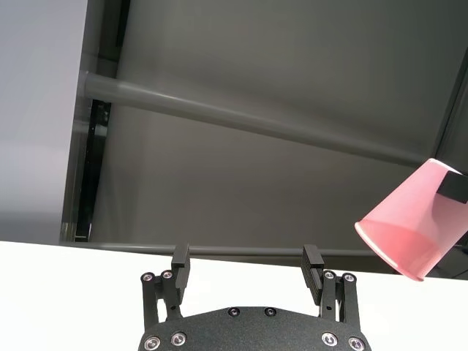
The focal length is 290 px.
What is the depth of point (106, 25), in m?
0.75
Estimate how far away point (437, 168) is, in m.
0.21
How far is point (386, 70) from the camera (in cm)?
102.6
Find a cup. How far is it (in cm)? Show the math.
Pixel: (413, 226)
Opposite edges: (382, 258), (461, 173)
Size in pixels = √((461 - 382)² + (258 - 173)²) = 116 px
Actual size ≈ 8.1 cm
Depth = focal length · actual size / size in pixels = 290 · 8.1 / 116 = 20.2 cm
